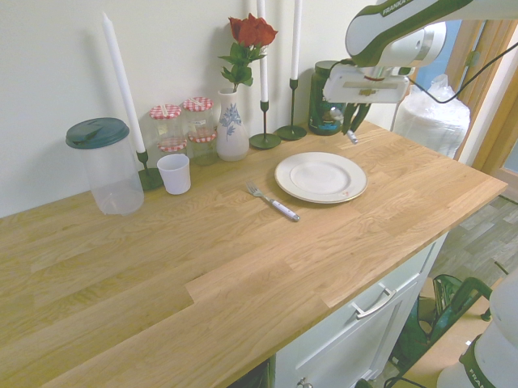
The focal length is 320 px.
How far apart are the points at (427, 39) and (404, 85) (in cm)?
19.6
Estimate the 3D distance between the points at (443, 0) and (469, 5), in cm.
3.1
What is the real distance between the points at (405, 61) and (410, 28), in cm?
11.6
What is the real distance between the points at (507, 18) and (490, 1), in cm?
4.6
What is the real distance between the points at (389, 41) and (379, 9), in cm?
5.4
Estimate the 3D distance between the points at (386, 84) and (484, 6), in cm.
34.6
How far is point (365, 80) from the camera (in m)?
0.705
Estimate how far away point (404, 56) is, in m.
0.557
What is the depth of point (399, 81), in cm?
72.2
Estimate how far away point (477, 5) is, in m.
0.390
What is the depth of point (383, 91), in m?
0.744
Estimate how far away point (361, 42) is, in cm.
53.6
